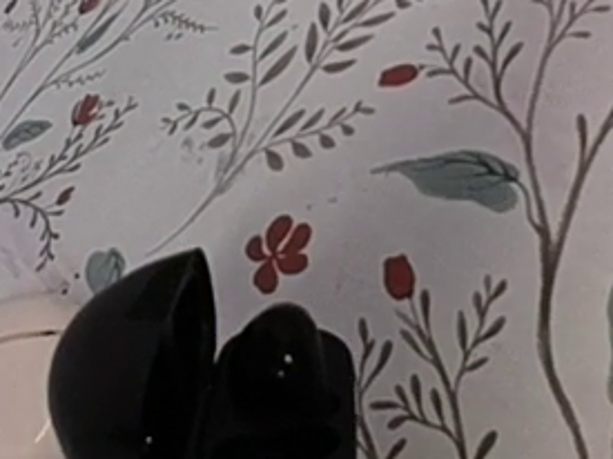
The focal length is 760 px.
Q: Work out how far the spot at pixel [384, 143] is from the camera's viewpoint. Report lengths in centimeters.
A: about 16.2 centimeters
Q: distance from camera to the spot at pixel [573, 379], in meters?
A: about 0.121 meters
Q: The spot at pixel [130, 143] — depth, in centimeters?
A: about 20.3 centimeters
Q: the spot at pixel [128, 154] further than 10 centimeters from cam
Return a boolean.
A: true
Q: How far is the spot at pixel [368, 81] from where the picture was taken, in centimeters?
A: about 17.2 centimeters
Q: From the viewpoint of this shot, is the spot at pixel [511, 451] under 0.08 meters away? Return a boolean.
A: false
